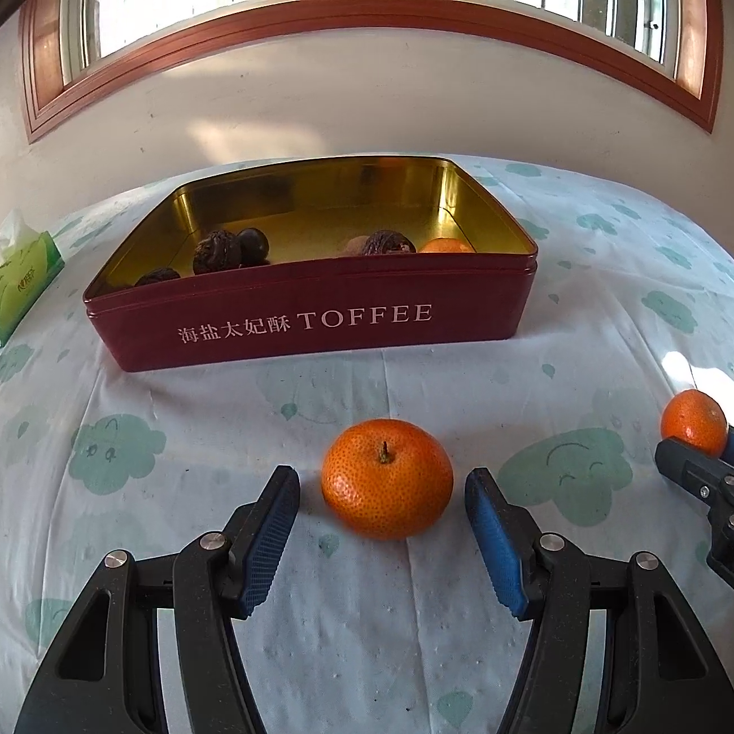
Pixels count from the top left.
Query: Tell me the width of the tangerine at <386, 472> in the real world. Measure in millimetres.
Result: approximately 40 millimetres
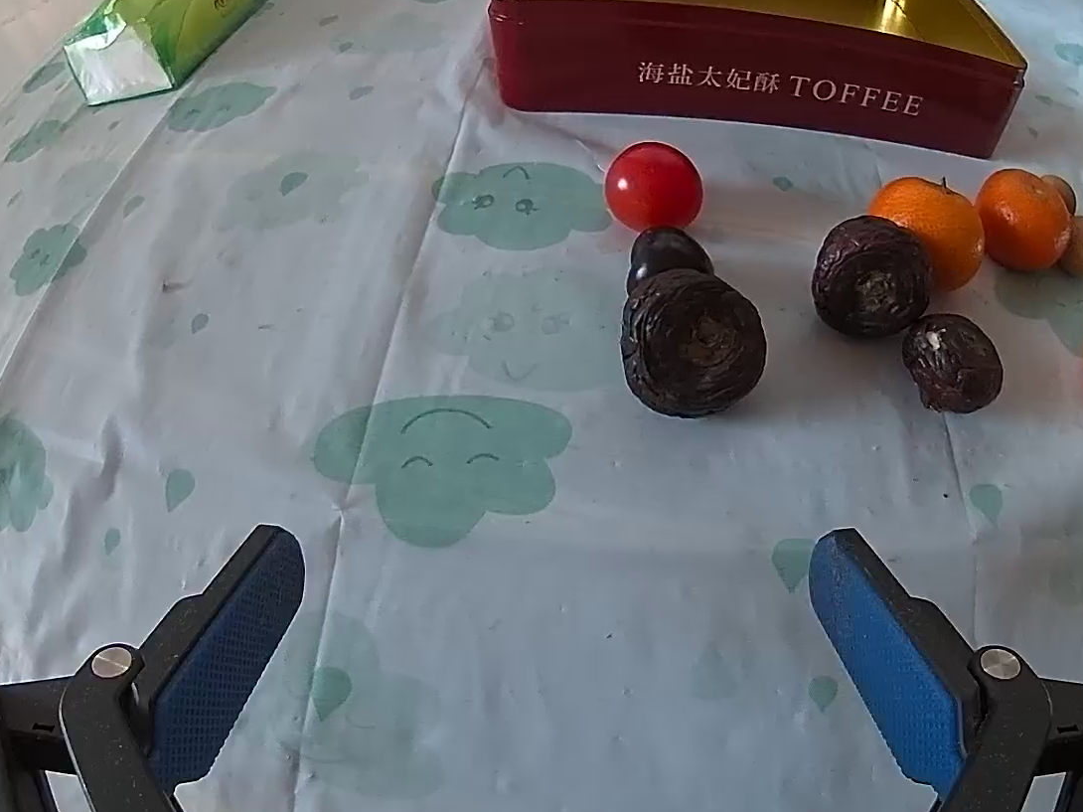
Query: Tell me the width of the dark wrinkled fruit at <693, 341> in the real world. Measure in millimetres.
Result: approximately 37 millimetres
